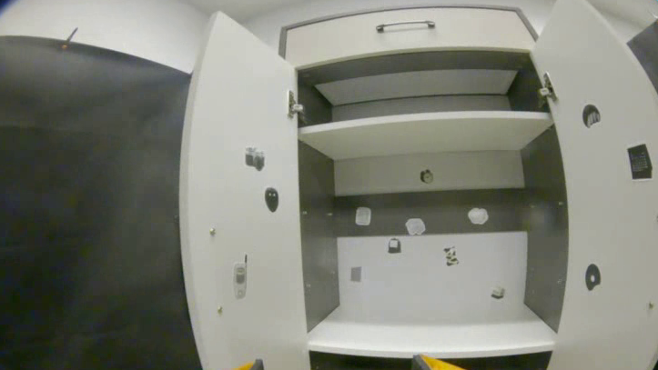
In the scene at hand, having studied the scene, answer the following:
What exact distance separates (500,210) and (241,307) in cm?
58.9

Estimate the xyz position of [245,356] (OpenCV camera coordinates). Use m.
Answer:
(-0.105, 0.229, 0.281)

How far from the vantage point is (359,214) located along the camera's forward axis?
27.46 inches

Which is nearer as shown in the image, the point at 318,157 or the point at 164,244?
the point at 318,157

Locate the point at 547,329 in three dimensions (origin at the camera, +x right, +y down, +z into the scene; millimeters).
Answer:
(399, 275, 351)

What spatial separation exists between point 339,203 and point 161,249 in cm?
67.2

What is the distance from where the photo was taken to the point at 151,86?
0.887m

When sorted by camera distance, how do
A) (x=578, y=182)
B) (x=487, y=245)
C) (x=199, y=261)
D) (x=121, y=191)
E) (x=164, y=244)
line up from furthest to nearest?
(x=164, y=244) → (x=121, y=191) → (x=487, y=245) → (x=578, y=182) → (x=199, y=261)

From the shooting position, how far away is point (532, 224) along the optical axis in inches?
20.23

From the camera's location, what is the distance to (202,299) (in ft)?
0.801

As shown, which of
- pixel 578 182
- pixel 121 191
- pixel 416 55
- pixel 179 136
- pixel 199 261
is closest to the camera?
pixel 199 261

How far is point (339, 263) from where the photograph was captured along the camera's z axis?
0.693m

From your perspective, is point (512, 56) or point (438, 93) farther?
point (438, 93)

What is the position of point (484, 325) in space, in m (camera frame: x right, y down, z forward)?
(0.304, 0.297, 0.440)

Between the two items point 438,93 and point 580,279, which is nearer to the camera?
point 580,279

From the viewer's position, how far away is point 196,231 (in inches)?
10.15

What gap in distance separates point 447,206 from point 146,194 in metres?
0.935

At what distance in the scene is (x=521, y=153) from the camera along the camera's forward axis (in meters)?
0.572

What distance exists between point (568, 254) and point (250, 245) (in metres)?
0.468

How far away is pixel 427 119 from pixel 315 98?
0.275 m

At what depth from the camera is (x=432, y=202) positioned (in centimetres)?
64.7

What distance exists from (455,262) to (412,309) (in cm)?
16.7

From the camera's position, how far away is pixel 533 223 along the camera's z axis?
1.671ft
